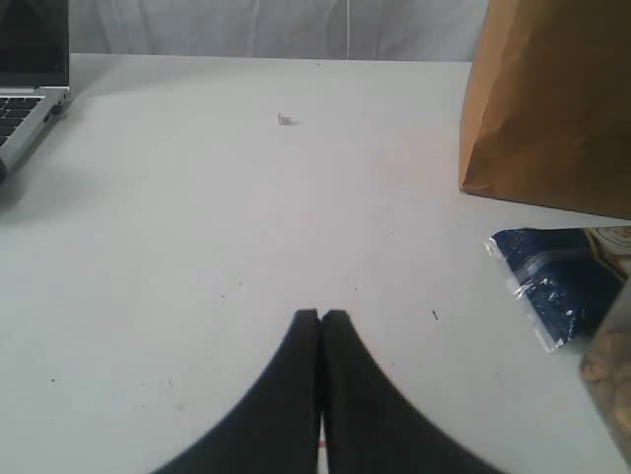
Query: Of the two, point (431, 247) and point (312, 368), which one is farther back?
Result: point (431, 247)
Query: How far is point (110, 88) to point (312, 368)?
Result: approx. 59.6 cm
Query: Distance, point (116, 139) to point (227, 43)?
Result: approx. 33.3 cm
Query: Give me the depth of point (587, 127).
Result: approx. 35.1 cm
